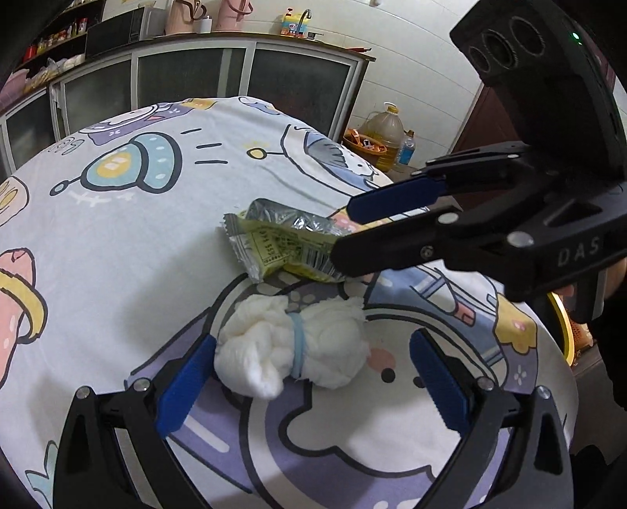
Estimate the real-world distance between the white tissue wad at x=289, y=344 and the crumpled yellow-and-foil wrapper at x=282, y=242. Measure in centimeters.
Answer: 6.1 centimeters
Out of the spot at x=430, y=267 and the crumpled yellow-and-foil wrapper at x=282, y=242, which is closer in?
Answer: the crumpled yellow-and-foil wrapper at x=282, y=242
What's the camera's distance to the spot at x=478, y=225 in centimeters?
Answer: 6.2 centimeters
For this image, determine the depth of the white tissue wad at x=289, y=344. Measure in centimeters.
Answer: 9.6 centimeters
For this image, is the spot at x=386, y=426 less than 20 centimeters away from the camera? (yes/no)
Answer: yes
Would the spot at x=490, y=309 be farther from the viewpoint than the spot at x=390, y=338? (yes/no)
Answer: yes
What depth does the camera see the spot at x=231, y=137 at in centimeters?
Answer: 26.3 centimeters
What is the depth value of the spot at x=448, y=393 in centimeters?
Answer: 7.0 centimeters
